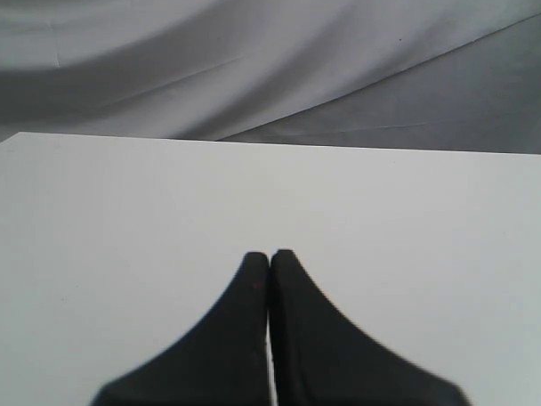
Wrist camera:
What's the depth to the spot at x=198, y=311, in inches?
~15.1 in
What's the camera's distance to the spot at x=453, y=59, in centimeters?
~105.4 cm
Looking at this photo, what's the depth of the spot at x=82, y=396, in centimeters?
~31.4 cm
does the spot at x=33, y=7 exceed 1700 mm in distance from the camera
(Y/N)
N
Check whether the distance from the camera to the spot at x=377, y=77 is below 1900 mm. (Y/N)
Y
